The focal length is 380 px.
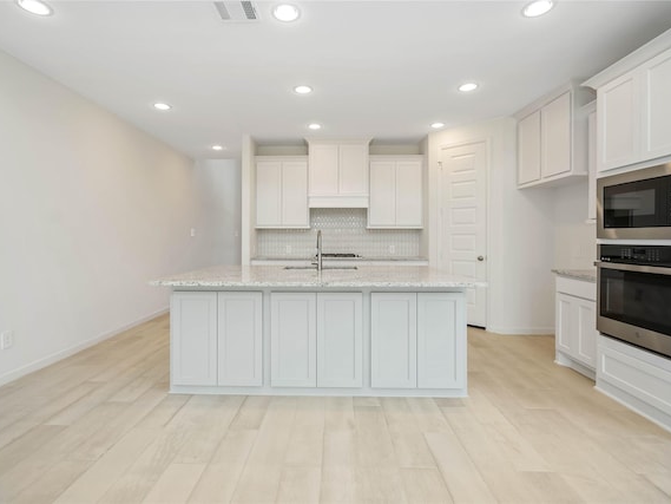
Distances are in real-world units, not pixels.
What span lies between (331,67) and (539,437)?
115 inches

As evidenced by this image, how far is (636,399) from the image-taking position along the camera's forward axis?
243 cm

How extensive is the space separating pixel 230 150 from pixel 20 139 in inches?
124

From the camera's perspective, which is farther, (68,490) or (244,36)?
(244,36)

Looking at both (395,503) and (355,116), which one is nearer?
(395,503)

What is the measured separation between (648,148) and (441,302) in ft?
5.01

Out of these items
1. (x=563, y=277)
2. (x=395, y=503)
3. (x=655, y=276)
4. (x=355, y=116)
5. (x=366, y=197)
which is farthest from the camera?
(x=366, y=197)

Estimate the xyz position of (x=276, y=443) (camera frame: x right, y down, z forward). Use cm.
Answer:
(-32, 102, 200)

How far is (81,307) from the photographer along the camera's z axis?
11.9 feet

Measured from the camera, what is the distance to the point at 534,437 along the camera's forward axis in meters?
2.11

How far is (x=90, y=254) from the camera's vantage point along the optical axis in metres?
3.74

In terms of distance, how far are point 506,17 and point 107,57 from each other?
2.83m

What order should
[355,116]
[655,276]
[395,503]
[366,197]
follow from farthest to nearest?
[366,197] → [355,116] → [655,276] → [395,503]

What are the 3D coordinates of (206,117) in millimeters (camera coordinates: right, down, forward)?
(-1457, -1519, 4215)

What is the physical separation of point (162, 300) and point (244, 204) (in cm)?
187

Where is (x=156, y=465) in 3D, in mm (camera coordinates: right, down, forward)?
(-858, 1020, 1774)

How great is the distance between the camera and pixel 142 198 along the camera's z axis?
4758 millimetres

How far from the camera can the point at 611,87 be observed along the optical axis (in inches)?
103

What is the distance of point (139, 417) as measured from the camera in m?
2.27

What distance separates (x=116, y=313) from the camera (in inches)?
166

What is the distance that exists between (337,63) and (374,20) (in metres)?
0.60

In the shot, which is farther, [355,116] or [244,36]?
[355,116]

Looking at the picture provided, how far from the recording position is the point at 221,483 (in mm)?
1660
